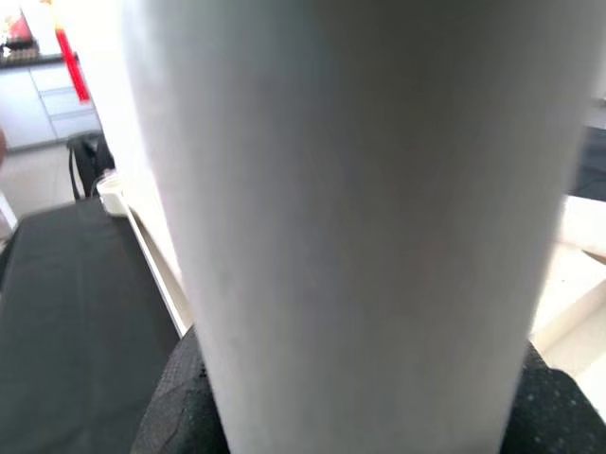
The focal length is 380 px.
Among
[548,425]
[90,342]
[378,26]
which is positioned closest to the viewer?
[378,26]

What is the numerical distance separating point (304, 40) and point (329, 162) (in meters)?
0.01

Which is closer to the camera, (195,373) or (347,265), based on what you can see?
(347,265)

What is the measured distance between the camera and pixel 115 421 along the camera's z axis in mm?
248

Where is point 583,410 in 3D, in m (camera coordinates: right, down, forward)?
(0.043, 0.028, 0.060)

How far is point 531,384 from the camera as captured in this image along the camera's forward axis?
2.51 inches

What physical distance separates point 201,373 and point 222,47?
2.07 inches

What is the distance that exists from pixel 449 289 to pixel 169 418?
0.157ft

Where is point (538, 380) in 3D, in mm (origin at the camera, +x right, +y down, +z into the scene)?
(38, 25, 64)

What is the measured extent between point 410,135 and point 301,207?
1.4 cm

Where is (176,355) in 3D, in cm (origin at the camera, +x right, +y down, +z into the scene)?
(-2.4, 2.4, 7.2)

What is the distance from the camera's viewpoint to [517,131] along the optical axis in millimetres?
41

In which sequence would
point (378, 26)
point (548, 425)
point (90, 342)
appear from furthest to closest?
point (90, 342) → point (548, 425) → point (378, 26)

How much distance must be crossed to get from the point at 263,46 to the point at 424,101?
0.02 metres

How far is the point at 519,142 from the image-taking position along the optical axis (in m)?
0.04

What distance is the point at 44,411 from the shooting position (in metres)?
0.26

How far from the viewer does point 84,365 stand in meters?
0.29

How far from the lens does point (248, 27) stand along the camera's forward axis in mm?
36

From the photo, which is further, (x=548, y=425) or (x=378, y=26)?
(x=548, y=425)

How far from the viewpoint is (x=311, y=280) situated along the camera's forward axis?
4.7 centimetres

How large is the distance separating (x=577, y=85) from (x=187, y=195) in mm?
46

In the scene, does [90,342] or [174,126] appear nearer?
[174,126]

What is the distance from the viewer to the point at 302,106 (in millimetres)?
39
